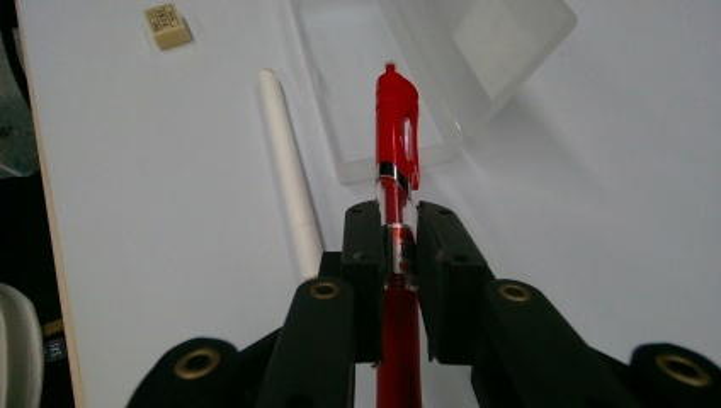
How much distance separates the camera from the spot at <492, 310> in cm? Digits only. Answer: 6.5
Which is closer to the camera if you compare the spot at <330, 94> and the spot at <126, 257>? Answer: spot at <126, 257>
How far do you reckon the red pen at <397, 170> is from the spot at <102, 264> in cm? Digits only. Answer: 16.6
